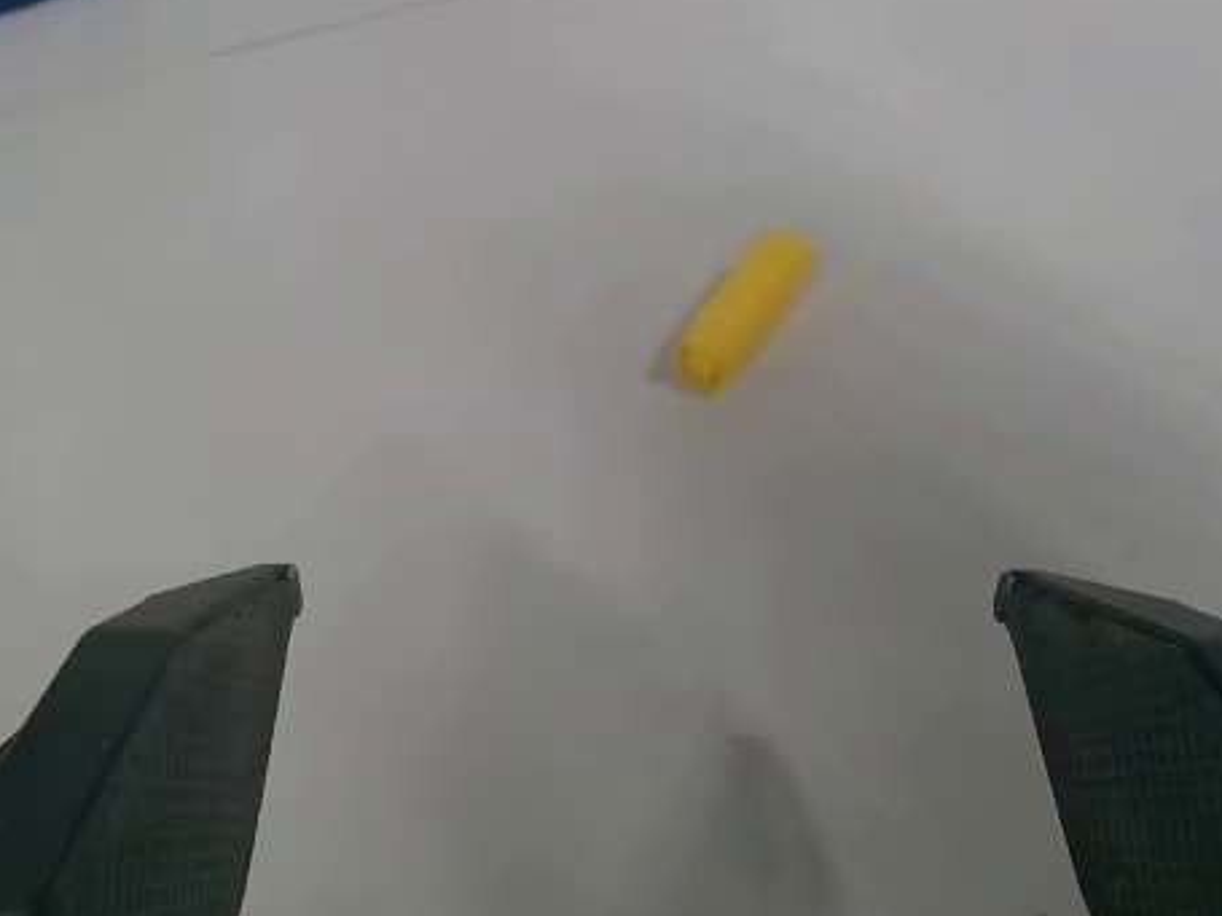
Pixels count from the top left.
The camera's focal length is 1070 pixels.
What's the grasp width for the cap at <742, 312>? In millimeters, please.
About 13 mm across.
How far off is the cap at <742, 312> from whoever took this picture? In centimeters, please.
The cap at <742, 312> sits about 17.4 cm away.
